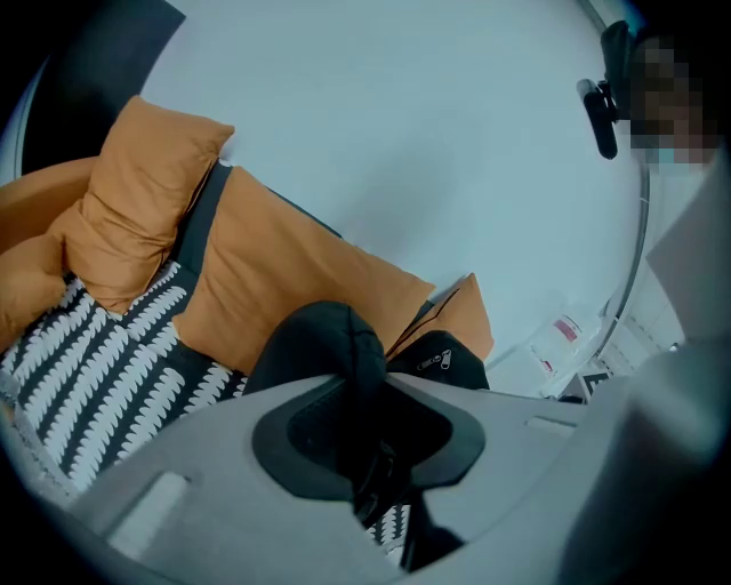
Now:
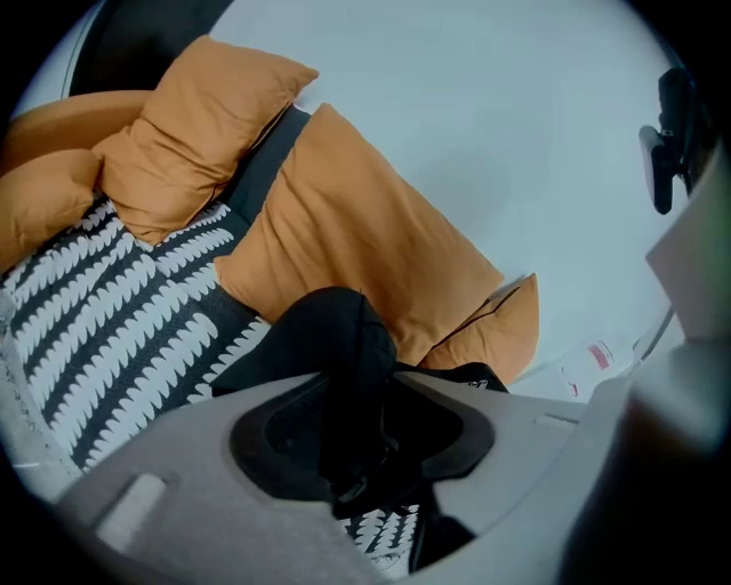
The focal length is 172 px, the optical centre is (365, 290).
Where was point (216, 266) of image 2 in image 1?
[174, 324]
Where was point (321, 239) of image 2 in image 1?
[248, 293]
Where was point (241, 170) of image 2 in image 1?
[182, 232]
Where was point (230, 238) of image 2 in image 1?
[183, 294]
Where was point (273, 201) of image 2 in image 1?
[208, 263]
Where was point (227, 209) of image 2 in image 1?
[178, 266]
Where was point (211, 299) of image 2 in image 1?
[175, 354]
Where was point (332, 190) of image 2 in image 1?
[249, 251]
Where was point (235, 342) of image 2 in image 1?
[199, 386]
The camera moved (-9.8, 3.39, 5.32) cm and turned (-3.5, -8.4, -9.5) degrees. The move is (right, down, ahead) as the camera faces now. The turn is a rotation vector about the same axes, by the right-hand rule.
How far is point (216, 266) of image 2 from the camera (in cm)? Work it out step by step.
Same point in image 1: (174, 324)
Lens distortion: too large to triangulate
Estimated depth ≈ 25.4 cm
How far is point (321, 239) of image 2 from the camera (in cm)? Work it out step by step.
Same point in image 1: (248, 293)
Lens distortion: too large to triangulate
Estimated depth ≈ 25.0 cm
